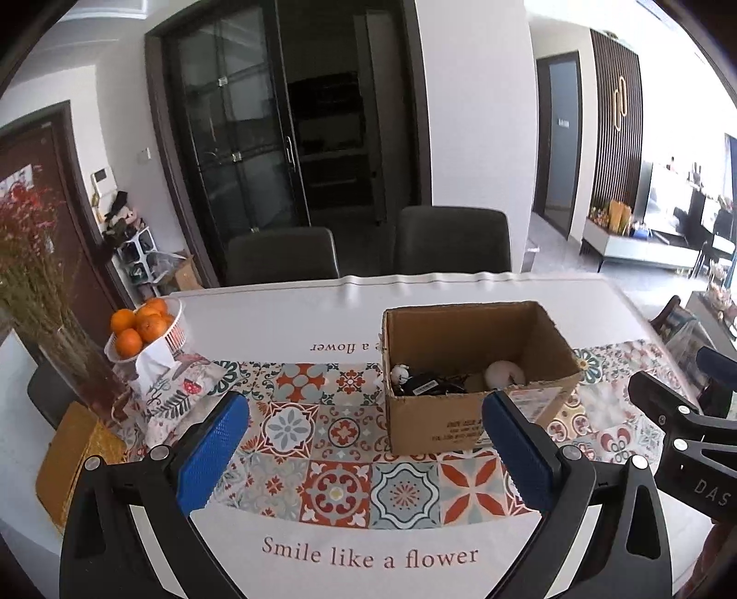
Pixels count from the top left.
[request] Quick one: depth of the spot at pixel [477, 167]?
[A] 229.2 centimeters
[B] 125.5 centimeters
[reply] [B] 125.5 centimeters
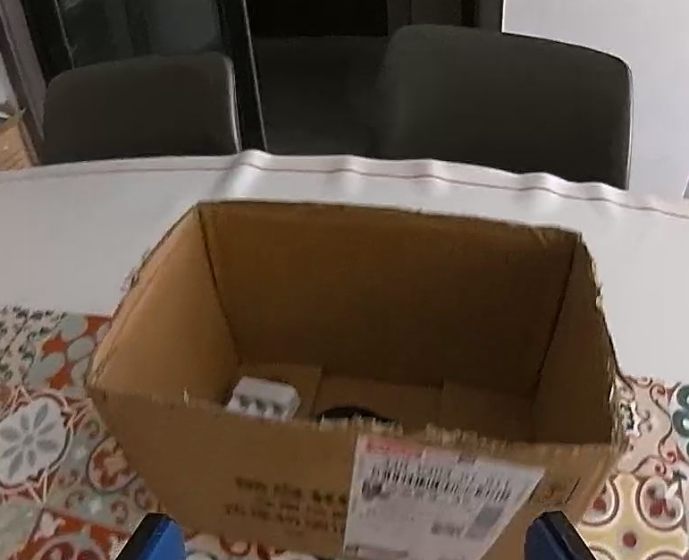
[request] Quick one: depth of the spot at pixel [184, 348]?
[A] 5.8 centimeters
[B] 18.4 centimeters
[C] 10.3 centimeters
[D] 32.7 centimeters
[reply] [D] 32.7 centimeters
